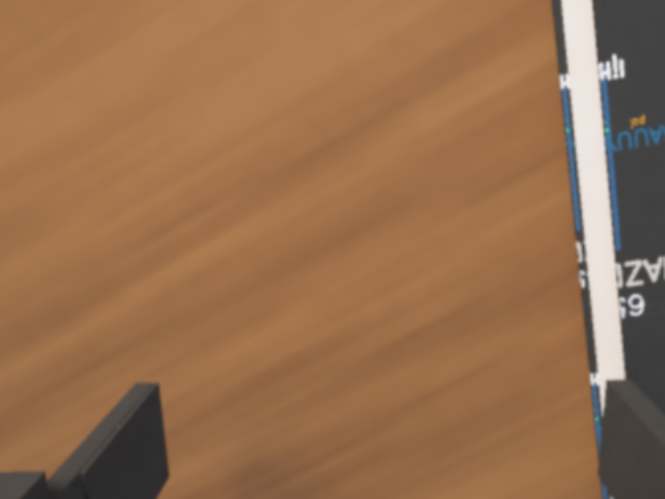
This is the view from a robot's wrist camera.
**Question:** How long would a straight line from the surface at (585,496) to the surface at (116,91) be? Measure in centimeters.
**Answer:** 13 centimeters.

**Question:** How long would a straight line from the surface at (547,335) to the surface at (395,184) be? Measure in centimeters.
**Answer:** 4 centimeters.

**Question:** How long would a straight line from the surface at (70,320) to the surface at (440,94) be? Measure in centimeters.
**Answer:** 9 centimeters.

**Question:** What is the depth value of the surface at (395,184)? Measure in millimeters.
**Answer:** 99 millimeters.

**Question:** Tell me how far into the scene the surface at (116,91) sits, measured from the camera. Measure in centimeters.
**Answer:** 10 centimeters.

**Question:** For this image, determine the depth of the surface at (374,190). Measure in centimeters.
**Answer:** 10 centimeters.

